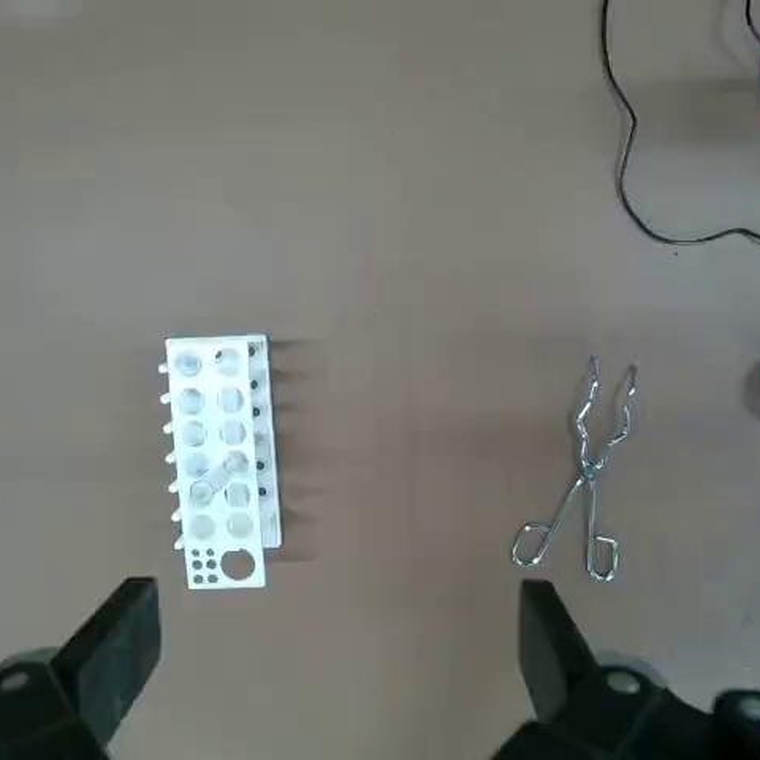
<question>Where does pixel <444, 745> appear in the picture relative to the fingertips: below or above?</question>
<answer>below</answer>
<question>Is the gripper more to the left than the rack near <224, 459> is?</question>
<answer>no</answer>
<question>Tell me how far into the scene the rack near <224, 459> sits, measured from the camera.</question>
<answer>53.5 cm</answer>
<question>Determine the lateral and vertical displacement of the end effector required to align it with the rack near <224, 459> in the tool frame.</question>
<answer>left by 13.1 cm / down by 5.9 cm</answer>
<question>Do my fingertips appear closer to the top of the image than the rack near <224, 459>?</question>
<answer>no</answer>
